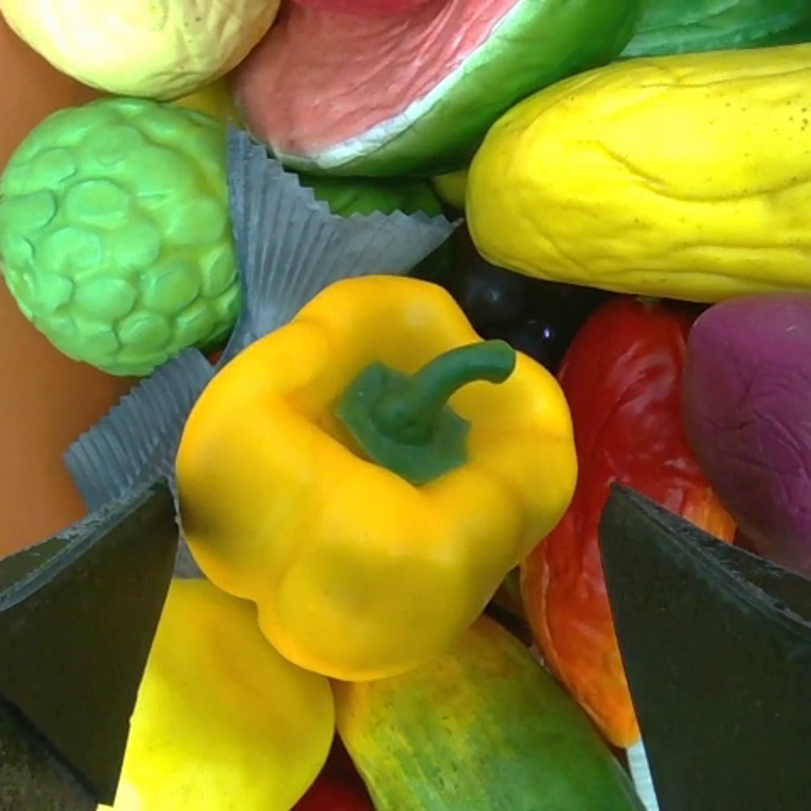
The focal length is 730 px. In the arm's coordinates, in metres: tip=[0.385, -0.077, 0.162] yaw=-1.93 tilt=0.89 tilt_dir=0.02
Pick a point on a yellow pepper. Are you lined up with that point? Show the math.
Yellow pepper: at (340, 509)
Where the gripper would land if it went straight down: (388, 497)
Gap right in the image ≈ 0.001 m
Gap up in the image ≈ 0.003 m
Image right, in the arm's axes = (cos(yaw), sin(yaw)) = (cos(-1.93), sin(-1.93)) = (-0.352, -0.936)
Image up, in the arm's axes = (-sin(yaw), cos(yaw)) = (0.936, -0.352)
Move = gap right · image right + gap up · image up = 0.001 · (-0.352, -0.936) + 0.003 · (0.936, -0.352) = (0.002, -0.002) m
New position = tip + move = (0.385, -0.077) + (0.002, -0.002) = (0.387, -0.079) m
Distance to move = √(0.002² + (-0.002)²) = 0.003 m
Lined up (within 0.02 m)? 0.003 < 0.02, so yes
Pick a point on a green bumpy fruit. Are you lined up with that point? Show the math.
Green bumpy fruit: at (115, 228)
Where the gripper would land if it went straight down: (388, 497)
Gap right in the image ≈ -0.072 m
Gap up in the image ≈ 0.057 m
Image right, in the arm's axes = (cos(yaw), sin(yaw)) = (cos(-1.93), sin(-1.93)) = (-0.352, -0.936)
Image up, in the arm's axes = (-sin(yaw), cos(yaw)) = (0.936, -0.352)
Move = gap right · image right + gap up · image up = -0.072 · (-0.352, -0.936) + 0.057 · (0.936, -0.352) = (0.079, 0.047) m
New position = tip + move = (0.385, -0.077) + (0.079, 0.047) = (0.464, -0.030) m
Distance to move = √(0.079² + 0.047²) = 0.092 m
Lined up (within 0.02 m)? 0.092 ≥ 0.02, so no
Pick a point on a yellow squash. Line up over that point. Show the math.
Yellow squash: at (798, 161)
Where the gripper would land if it went straight down: (388, 497)
Gap right in the image ≈ 0.071 m
Gap up in the image ≈ 0.062 m
Image right, in the arm's axes = (cos(yaw), sin(yaw)) = (cos(-1.93), sin(-1.93)) = (-0.352, -0.936)
Image up, in the arm's axes = (-sin(yaw), cos(yaw)) = (0.936, -0.352)
Move = gap right · image right + gap up · image up = 0.071 · (-0.352, -0.936) + 0.062 · (0.936, -0.352) = (0.033, -0.088) m
New position = tip + move = (0.385, -0.077) + (0.033, -0.088) = (0.418, -0.165) m
Distance to move = √(0.033² + (-0.088)²) = 0.094 m
Lined up before the move (within 0.02 m)? 0.094 ≥ 0.02, so no
